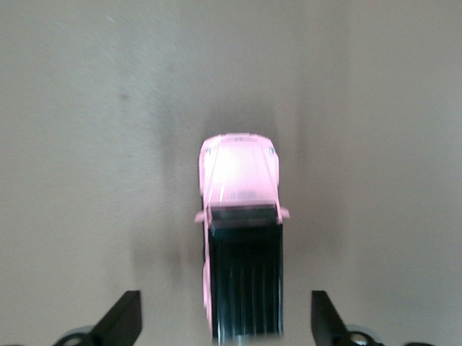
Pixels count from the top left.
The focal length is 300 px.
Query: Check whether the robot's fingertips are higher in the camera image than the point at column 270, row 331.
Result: yes
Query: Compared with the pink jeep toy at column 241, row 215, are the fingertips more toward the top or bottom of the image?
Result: bottom
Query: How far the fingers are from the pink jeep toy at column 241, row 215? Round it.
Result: ~5 centimeters
